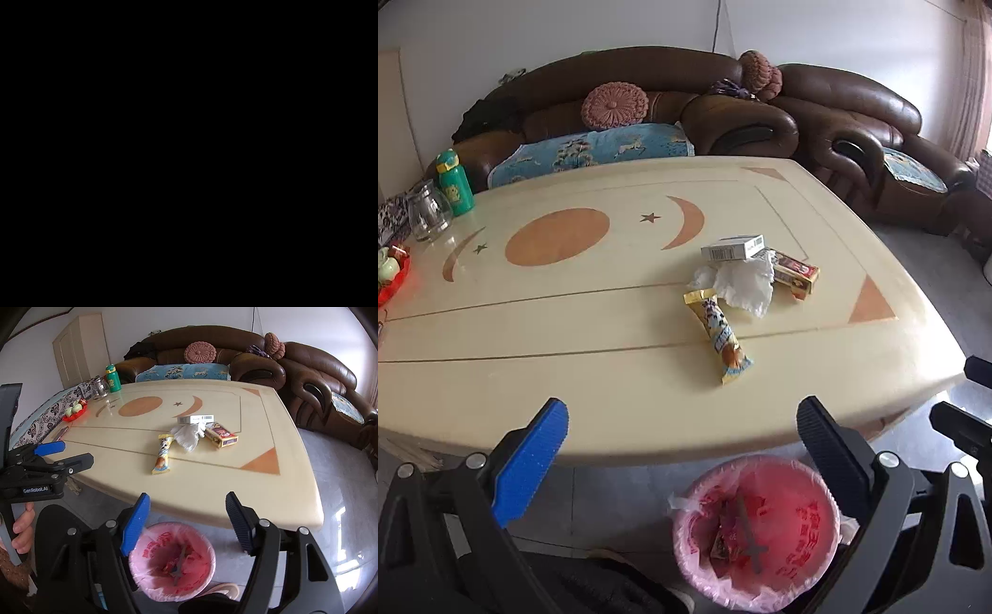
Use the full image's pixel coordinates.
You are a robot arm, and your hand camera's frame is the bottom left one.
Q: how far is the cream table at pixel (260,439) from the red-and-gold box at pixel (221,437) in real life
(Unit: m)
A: Around 0.127 m.
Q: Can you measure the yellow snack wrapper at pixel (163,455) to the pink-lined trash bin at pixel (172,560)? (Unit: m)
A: About 0.429 m.
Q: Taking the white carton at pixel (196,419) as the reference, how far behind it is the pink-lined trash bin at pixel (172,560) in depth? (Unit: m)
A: It's 0.102 m deeper.
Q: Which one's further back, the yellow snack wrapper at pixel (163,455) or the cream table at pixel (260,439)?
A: It would be the cream table.
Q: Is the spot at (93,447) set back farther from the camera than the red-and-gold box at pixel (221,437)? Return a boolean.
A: True
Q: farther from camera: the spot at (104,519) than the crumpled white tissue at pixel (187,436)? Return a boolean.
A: True
